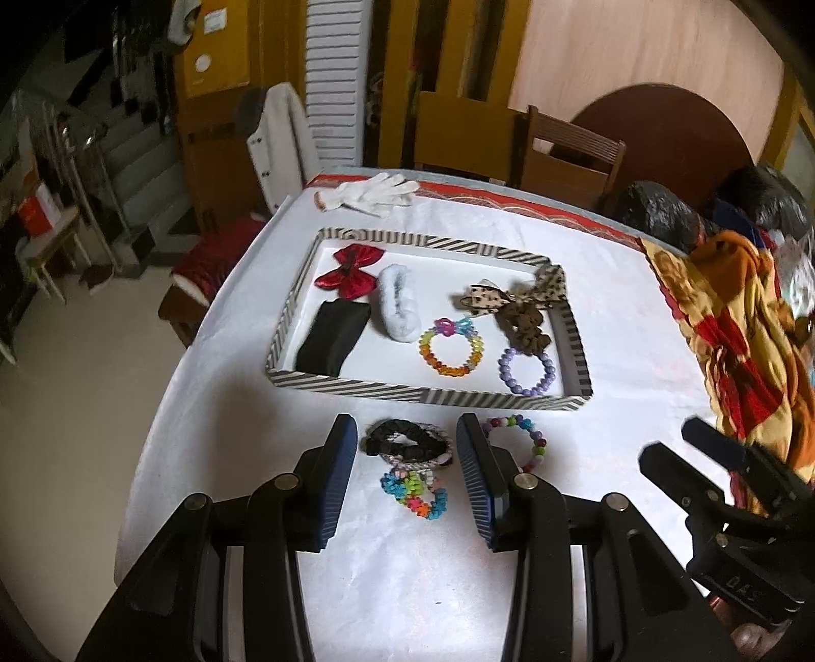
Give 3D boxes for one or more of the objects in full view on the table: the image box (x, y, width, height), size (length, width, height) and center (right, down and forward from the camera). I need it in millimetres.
1. black braided bracelet: [365, 419, 82, 43]; [68, 35, 16]; [-1, 99, 269] mm

